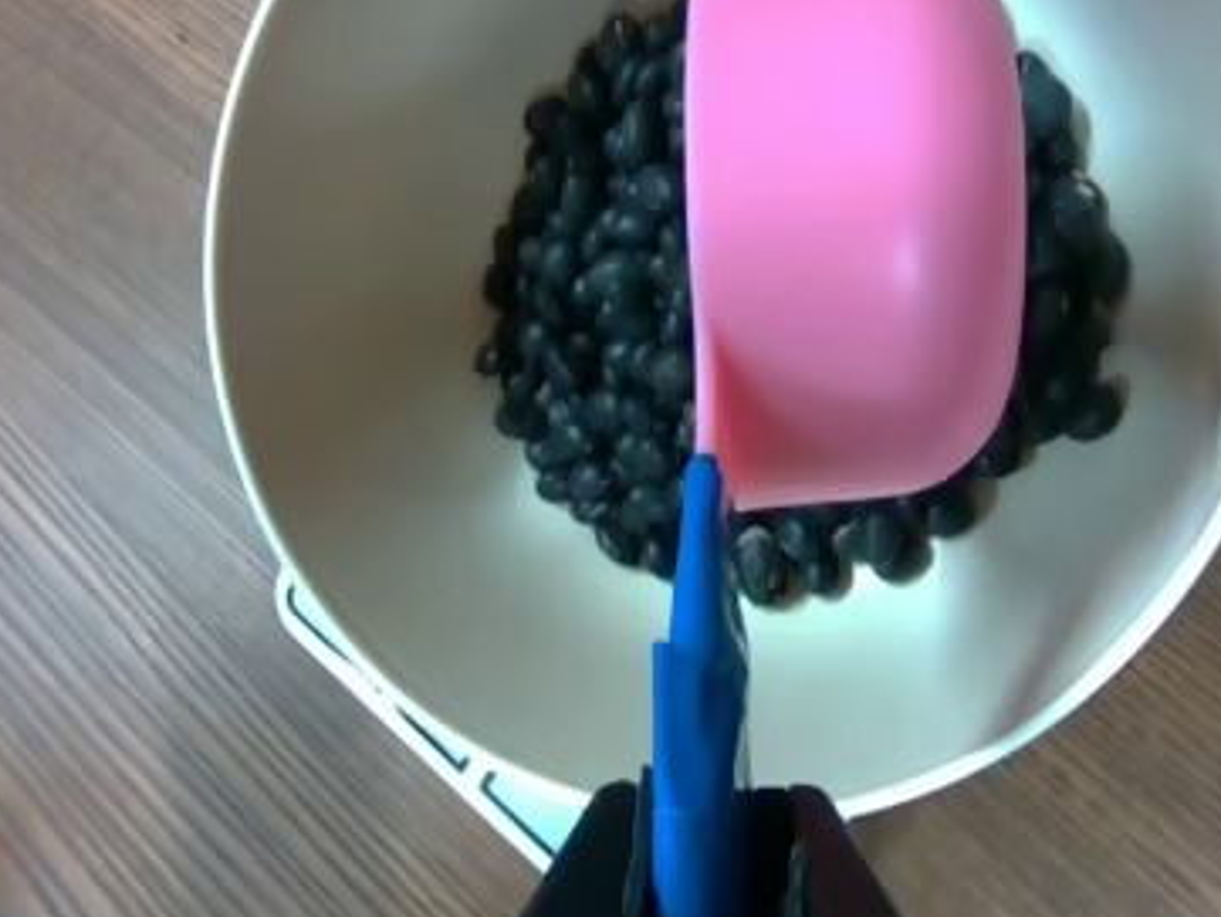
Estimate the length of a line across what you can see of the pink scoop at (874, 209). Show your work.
Real size ~ 3.8 cm
Edge pixels: (688, 209), (1023, 209)
Size in the image = 1023 - 688 = 335 px
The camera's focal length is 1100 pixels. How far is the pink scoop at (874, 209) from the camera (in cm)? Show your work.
Distance = focal length * real size / size in the image = 1100 * 3.8 / 335 = 12.5 cm
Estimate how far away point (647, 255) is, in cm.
20.6
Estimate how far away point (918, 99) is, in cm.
11.9
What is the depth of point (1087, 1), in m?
0.167
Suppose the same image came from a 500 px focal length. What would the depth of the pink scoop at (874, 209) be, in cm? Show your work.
Distance = focal length * real size / size in the image = 500 * 3.8 / 335 = 5.7 cm
